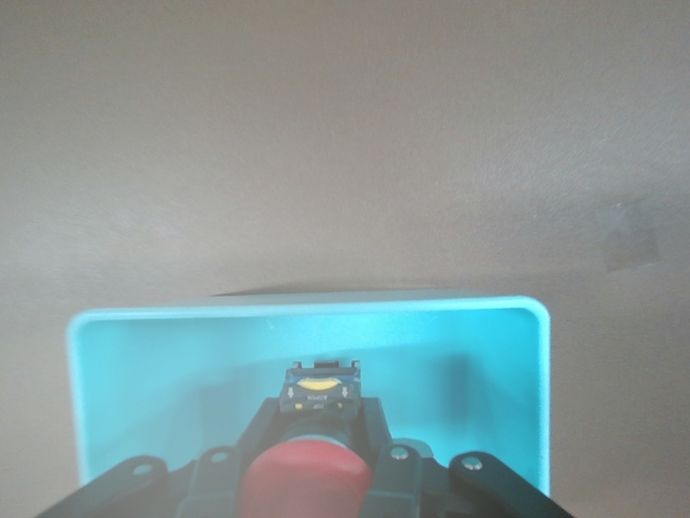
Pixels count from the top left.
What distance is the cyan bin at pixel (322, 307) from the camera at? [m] 0.130 m
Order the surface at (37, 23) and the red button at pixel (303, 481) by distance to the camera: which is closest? the red button at pixel (303, 481)
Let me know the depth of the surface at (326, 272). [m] 0.193 m
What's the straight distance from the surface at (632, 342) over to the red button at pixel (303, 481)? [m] 0.166 m
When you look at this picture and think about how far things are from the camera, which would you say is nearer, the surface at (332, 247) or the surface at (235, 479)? the surface at (235, 479)
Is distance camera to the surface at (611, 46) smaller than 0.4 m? yep
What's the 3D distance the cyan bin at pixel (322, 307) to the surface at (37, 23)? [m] 0.191 m
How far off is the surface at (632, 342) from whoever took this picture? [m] 0.190 m
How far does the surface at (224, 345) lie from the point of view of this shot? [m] 0.195 m
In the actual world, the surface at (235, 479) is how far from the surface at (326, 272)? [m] 0.103 m
